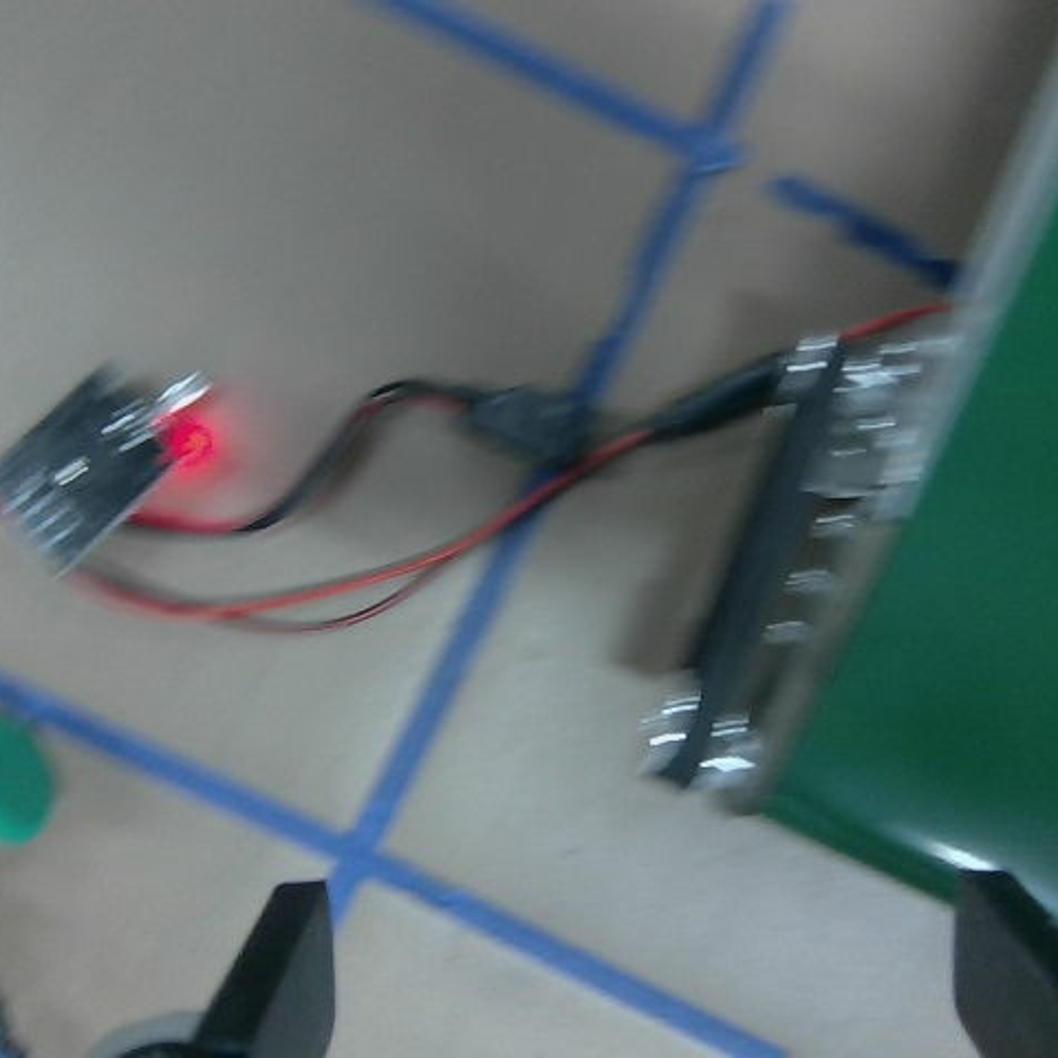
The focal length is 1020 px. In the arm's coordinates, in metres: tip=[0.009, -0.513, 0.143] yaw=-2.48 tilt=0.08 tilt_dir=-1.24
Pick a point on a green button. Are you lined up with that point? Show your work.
Green button: pixel (3, 776)
Going straight down, the gripper lands at: (588, 701)
Gap right in the picture ≈ -0.166 m
Gap up in the picture ≈ -0.013 m
Picture right, in the arm's axes = (cos(yaw), sin(yaw)) = (cos(-2.48), sin(-2.48)) = (-0.789, -0.614)
Picture up, in the arm's axes = (-sin(yaw), cos(yaw)) = (0.614, -0.789)
Move = gap right × picture right + gap up × picture up = -0.166 × (-0.789, -0.614) + (-0.013) × (0.614, -0.789) = (0.123, 0.112) m
Goal = tip + move = (0.009, -0.513) + (0.123, 0.112) = (0.132, -0.401) m
Length of the move = √(0.123² + 0.112²) = 0.166 m
Lined up (within 0.02 m)? 0.166 ≥ 0.02, so no
